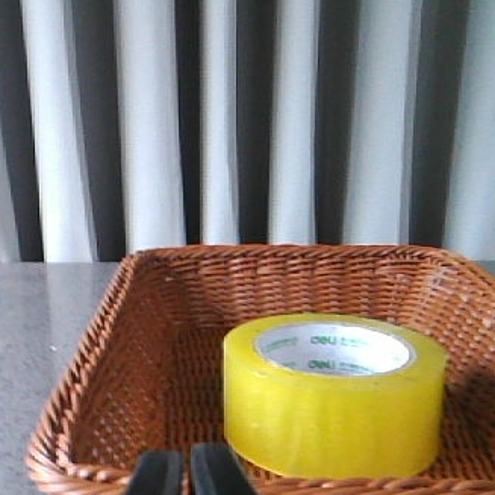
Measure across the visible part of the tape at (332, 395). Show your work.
Physical span ≈ 10.3 cm
Opposite edges: (225, 391), (443, 401)
Apparent span = √((443 − 225)² + (401 − 391)²) = 218 px
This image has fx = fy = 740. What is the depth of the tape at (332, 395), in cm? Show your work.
Distance from the camera = focal length × physical span ÷ apparent span = 740 × 10.3 ÷ 218 = 35.0 cm
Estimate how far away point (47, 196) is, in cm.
75.6
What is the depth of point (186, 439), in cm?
40.1
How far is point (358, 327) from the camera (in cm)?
40.7
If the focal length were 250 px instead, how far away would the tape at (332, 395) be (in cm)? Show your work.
Distance from the camera = focal length × physical span ÷ apparent span = 250 × 10.3 ÷ 218 = 11.8 cm
